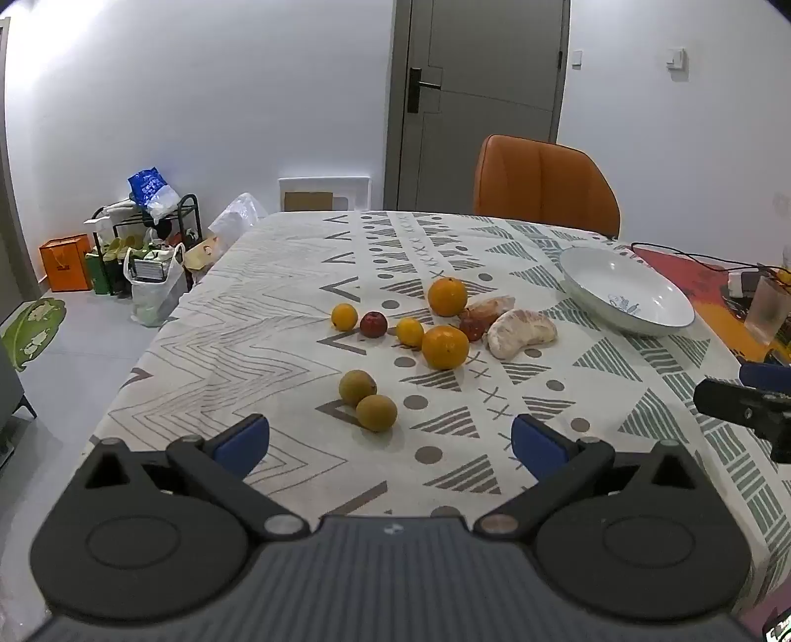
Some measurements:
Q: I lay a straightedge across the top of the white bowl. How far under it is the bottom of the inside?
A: 0.034 m
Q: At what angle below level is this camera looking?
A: 34 deg
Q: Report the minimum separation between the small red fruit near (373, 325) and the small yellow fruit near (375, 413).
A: 0.095 m
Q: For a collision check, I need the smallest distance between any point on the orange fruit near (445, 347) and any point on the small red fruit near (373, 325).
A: 0.046 m
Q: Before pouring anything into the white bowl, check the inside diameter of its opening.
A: 0.190 m
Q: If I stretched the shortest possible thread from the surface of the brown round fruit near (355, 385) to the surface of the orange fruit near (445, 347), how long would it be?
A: 0.054 m
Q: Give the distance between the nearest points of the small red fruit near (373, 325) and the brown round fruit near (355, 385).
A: 0.073 m
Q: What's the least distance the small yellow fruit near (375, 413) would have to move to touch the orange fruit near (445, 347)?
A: 0.062 m
